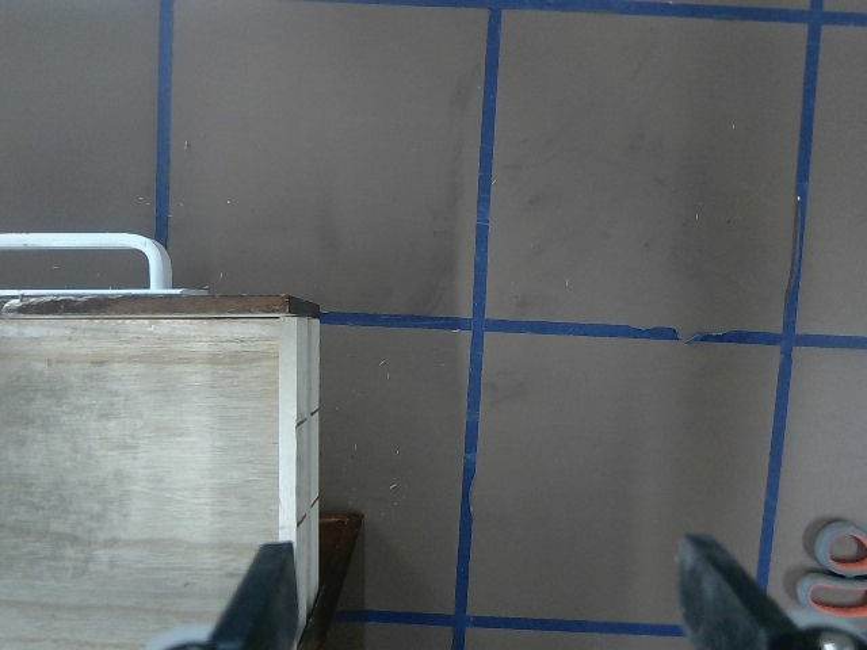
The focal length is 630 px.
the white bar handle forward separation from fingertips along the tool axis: 19.6 centimeters.
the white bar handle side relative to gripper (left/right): Left.
